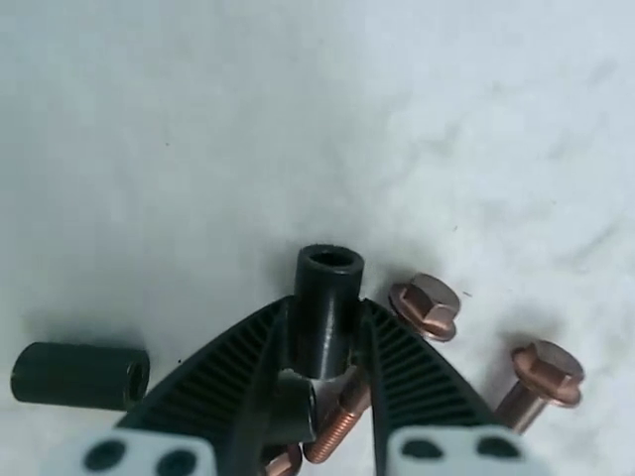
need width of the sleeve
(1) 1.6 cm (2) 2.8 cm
1
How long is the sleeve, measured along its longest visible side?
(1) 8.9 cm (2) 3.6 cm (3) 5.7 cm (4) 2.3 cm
2
